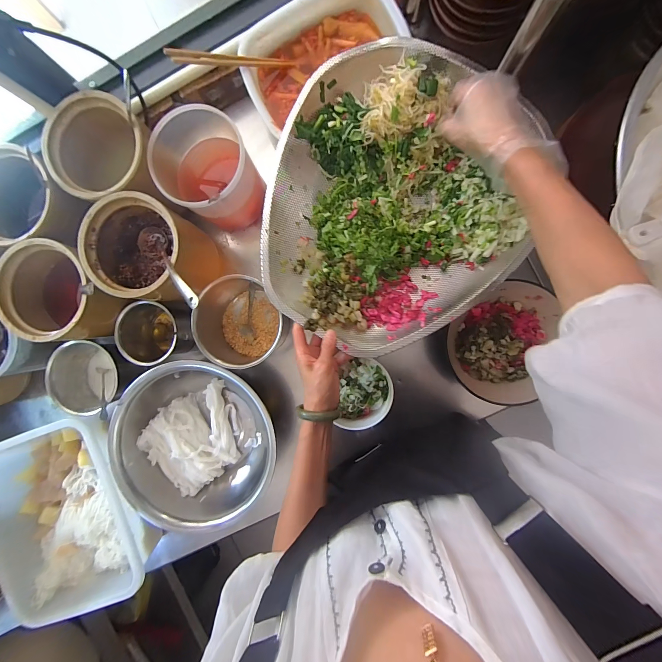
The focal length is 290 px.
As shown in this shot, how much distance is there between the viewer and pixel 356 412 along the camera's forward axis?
0.53 m

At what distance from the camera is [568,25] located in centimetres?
66.3

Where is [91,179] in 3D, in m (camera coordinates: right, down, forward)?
(-0.426, -0.269, 0.524)

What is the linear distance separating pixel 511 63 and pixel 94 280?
2.304 feet

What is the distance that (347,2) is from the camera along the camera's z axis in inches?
20.23

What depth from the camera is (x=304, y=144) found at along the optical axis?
46.3cm

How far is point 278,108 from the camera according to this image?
0.56m

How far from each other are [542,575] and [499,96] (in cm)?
47.5

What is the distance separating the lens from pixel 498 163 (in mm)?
342

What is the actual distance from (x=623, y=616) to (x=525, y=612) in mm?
38

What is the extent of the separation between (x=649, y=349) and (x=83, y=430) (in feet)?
2.53

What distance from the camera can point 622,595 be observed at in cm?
13.7

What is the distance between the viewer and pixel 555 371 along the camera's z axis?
0.840ft

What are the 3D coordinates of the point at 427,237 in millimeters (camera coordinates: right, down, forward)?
(155, -150, 471)

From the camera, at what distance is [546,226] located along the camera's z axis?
0.32 metres

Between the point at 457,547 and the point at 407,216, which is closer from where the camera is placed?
the point at 457,547

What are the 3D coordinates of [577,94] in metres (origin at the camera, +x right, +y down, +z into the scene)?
(0.581, -0.556, 0.694)

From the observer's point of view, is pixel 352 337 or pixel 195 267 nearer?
pixel 352 337

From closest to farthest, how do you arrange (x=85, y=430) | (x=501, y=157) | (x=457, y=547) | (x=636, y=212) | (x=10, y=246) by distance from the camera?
(x=457, y=547)
(x=501, y=157)
(x=636, y=212)
(x=10, y=246)
(x=85, y=430)

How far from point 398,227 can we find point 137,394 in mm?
560

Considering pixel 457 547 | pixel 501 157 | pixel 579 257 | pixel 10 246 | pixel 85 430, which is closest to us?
pixel 457 547

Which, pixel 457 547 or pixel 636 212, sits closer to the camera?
pixel 457 547

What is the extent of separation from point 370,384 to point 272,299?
0.23m
